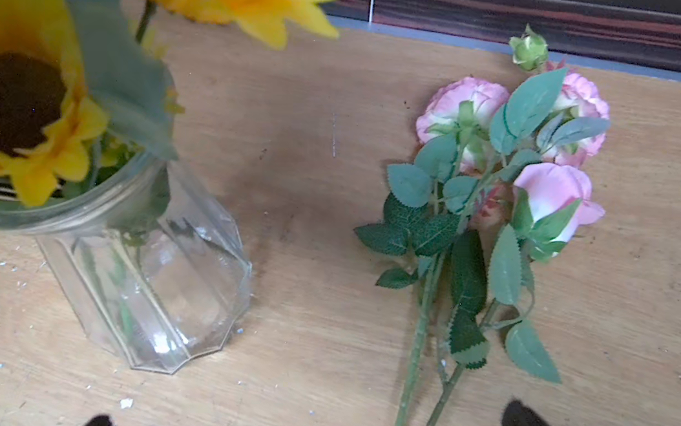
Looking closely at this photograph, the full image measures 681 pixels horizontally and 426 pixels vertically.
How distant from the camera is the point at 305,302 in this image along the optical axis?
0.32m

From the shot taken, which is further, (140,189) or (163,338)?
(163,338)

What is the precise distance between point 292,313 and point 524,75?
31.1cm

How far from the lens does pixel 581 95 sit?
34.6cm

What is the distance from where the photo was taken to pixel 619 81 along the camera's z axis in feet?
1.45

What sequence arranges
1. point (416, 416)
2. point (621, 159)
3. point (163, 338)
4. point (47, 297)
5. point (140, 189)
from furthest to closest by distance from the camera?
point (621, 159) > point (47, 297) > point (416, 416) > point (163, 338) > point (140, 189)

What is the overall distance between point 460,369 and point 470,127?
172 mm

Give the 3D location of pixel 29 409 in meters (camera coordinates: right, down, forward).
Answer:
(-0.203, 0.119, 0.270)

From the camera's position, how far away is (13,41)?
0.427ft

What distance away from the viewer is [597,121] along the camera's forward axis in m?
0.34

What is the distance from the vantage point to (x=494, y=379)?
301 millimetres

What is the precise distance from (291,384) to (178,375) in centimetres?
7.6

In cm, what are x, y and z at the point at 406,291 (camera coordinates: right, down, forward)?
(4.6, 5.2, 32.6)

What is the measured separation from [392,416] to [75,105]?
9.75 inches

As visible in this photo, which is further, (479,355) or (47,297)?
(47,297)

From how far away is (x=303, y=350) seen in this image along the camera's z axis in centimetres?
30.1

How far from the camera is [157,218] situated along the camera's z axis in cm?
20.9

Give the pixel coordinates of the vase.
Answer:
(157, 273)
